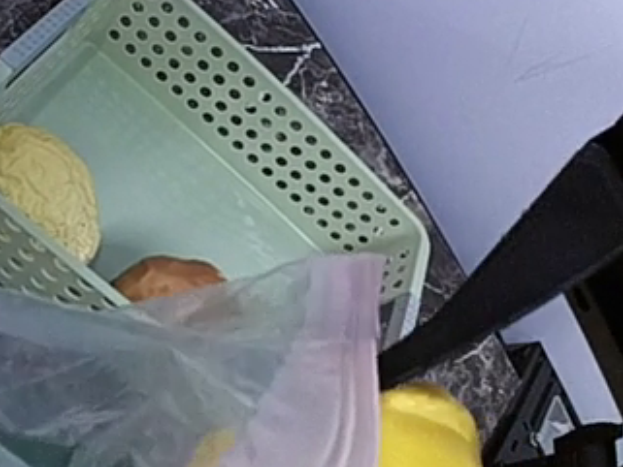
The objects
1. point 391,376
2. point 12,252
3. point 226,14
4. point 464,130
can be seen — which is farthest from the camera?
point 464,130

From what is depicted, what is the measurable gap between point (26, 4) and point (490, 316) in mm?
412

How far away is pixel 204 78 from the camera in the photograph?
1.456 feet

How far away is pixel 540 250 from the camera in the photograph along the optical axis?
12.2 centimetres

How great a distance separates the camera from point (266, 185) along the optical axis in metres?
0.493

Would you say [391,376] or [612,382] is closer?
[391,376]

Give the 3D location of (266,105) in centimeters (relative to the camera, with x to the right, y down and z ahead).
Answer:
(-3.0, -8.7, 44.7)

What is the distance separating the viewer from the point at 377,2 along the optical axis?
0.683 metres

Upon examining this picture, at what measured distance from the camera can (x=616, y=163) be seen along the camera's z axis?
0.424 ft

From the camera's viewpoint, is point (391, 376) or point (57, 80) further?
point (57, 80)

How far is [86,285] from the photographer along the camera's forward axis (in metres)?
0.297

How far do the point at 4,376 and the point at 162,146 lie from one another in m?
0.227

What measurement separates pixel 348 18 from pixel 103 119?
36.9cm

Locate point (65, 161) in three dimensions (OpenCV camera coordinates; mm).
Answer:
(-122, -35, 314)

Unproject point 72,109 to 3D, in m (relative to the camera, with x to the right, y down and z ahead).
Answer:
(-0.156, -0.082, 0.412)

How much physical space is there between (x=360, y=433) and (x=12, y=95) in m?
0.309

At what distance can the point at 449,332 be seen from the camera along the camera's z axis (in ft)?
0.423

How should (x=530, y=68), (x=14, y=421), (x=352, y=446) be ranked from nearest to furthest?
(x=352, y=446) → (x=14, y=421) → (x=530, y=68)

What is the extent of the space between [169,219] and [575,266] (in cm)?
34.8

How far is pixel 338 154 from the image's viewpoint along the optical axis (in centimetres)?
46.1

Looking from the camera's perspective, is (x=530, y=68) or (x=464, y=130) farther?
(x=464, y=130)

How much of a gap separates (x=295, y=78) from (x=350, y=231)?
17.6cm

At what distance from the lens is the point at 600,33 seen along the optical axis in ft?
1.913
